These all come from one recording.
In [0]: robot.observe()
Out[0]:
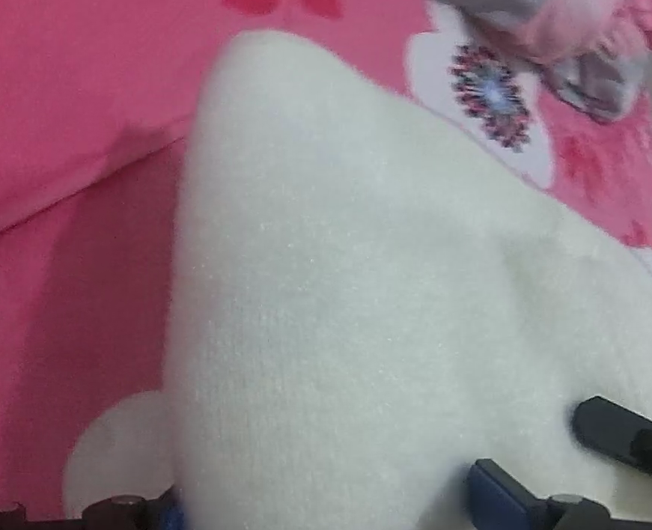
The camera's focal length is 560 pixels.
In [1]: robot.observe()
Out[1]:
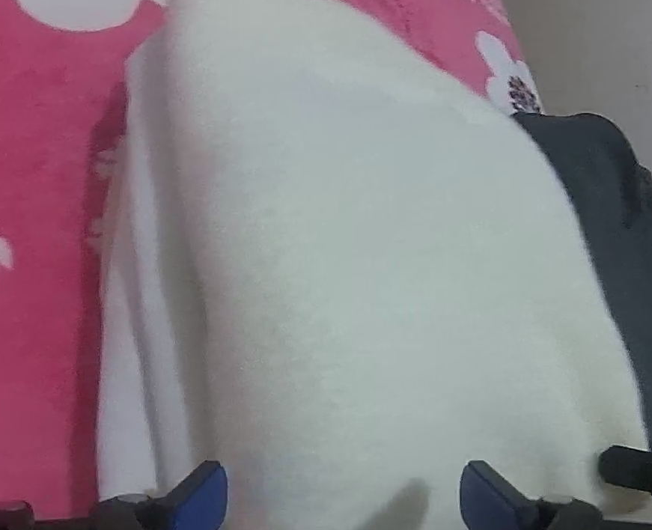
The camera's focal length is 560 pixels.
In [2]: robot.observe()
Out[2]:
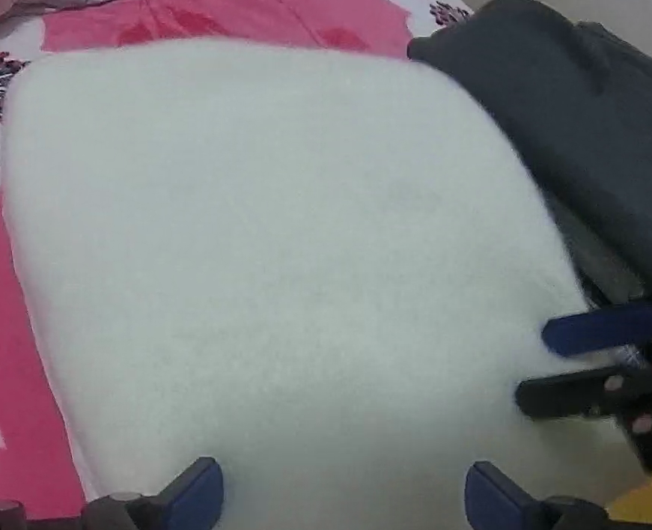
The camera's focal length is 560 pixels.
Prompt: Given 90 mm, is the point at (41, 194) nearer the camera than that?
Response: No

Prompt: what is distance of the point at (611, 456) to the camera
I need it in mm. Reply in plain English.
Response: Around 199 mm.

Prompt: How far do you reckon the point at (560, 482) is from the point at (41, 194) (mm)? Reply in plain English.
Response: The distance is about 236 mm.

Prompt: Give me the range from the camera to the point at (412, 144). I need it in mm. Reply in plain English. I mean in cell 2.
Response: Maybe 265 mm.

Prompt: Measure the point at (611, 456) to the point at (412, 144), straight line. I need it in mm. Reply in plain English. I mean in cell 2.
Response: roughly 169 mm

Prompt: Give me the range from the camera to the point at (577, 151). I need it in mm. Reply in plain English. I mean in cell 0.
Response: Approximately 691 mm.

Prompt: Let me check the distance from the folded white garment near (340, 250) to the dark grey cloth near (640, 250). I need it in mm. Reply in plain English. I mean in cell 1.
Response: About 376 mm, straight-line.

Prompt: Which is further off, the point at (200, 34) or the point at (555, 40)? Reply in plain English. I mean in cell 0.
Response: My answer is the point at (555, 40).

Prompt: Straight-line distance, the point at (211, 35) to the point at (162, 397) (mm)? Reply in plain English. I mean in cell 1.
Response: I get 162 mm.

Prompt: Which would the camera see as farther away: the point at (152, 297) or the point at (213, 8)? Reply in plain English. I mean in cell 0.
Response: The point at (213, 8) is further away.

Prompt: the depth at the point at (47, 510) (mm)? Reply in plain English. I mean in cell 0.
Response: That's 228 mm.

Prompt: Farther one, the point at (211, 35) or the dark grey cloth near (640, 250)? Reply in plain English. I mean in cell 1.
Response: My answer is the dark grey cloth near (640, 250).

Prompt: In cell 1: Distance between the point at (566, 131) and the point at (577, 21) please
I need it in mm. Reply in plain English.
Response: Roughly 1494 mm in a straight line.

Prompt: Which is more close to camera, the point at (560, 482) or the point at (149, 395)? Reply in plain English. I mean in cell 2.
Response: The point at (149, 395), by the look of it.

